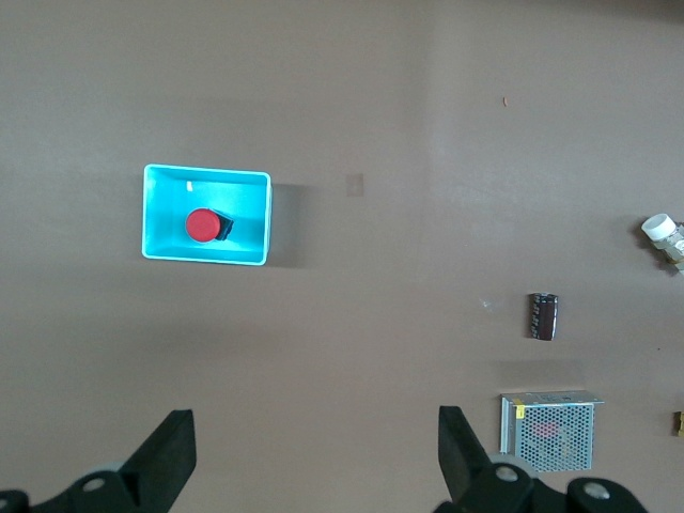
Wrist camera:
- distance from point (449, 50) to point (553, 102) (mm): 157
- point (140, 75) distance from point (337, 329) (mm): 419
- distance from point (413, 222) to point (631, 447) (mm): 470
- point (652, 109) distance from viewpoint (mm): 561
- estimated depth of point (553, 102) (mm): 554
